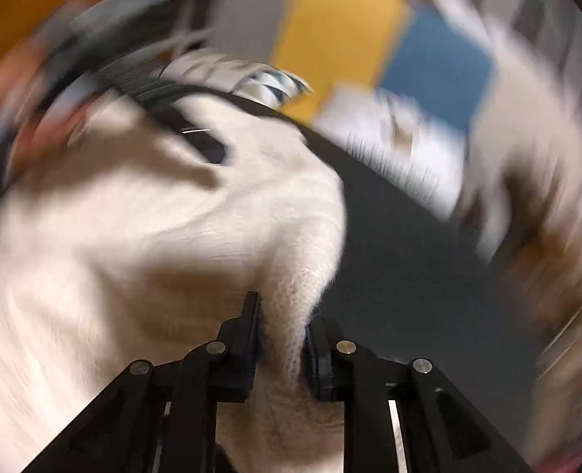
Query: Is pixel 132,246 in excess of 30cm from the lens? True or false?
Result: false
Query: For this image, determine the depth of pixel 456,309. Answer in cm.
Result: 16.9
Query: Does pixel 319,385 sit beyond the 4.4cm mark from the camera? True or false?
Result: true
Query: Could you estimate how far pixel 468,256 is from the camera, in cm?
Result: 21.1
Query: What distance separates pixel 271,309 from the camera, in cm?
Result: 9.6
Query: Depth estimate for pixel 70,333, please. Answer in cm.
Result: 9.4
